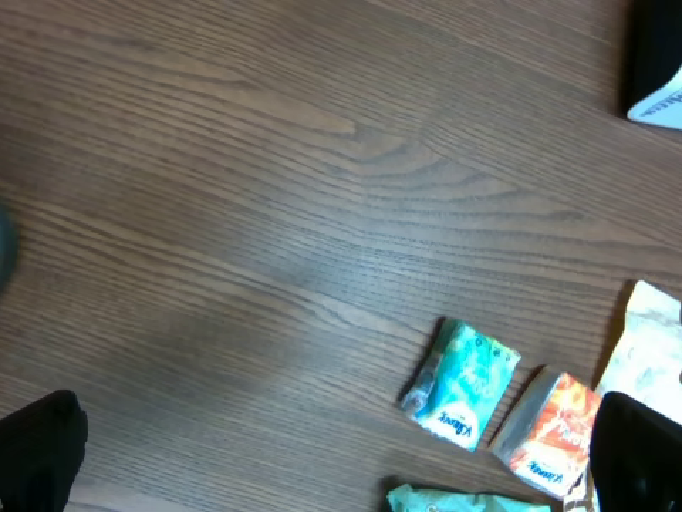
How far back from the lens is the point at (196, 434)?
30.1 cm or so.
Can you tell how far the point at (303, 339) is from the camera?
31.6 cm, roughly.
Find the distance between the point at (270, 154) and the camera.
31.7 cm or so.
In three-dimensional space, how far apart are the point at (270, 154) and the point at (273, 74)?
approx 5.6 cm
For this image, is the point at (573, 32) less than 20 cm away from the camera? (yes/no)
No
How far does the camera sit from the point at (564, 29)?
Somewhere near 36.2 cm.
